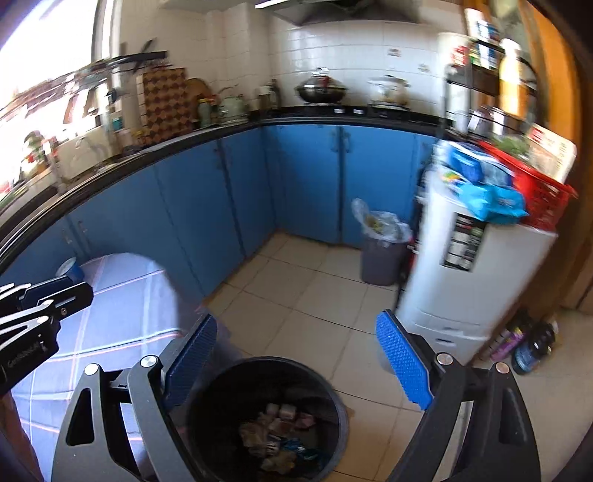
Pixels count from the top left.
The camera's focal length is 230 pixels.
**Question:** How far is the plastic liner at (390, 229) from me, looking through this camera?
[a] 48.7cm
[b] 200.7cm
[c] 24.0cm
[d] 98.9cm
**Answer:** d

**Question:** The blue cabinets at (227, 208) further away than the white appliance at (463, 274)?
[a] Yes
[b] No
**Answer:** a

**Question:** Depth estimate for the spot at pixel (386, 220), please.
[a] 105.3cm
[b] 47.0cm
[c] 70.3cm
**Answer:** a

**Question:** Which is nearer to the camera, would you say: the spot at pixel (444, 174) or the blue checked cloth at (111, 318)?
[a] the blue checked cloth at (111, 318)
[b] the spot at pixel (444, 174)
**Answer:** a

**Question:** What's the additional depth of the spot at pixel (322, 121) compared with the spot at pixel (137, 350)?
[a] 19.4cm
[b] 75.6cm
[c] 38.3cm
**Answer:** b

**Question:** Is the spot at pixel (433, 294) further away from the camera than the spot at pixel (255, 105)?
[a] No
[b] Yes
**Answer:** a

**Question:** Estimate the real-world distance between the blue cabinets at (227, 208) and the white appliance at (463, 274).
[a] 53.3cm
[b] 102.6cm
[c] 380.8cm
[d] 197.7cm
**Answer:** b

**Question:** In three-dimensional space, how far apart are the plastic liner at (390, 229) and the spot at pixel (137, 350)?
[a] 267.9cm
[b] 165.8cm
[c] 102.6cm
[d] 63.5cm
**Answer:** c

